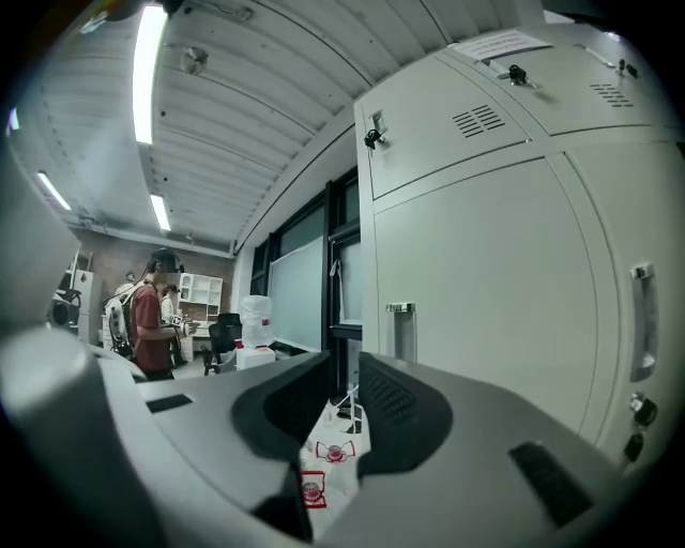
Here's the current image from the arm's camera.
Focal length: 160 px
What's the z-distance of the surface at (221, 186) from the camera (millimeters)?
It's about 1874 mm away.
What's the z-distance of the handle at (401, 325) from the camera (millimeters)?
It's about 199 mm away.
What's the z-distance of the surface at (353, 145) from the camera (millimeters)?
It's about 1239 mm away.
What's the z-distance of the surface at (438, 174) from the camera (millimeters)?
It's about 189 mm away.
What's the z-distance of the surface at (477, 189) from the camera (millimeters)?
It's about 151 mm away.
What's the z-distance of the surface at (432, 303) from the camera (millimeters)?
It's about 177 mm away.
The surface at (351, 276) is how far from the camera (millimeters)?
Close to 1357 mm.
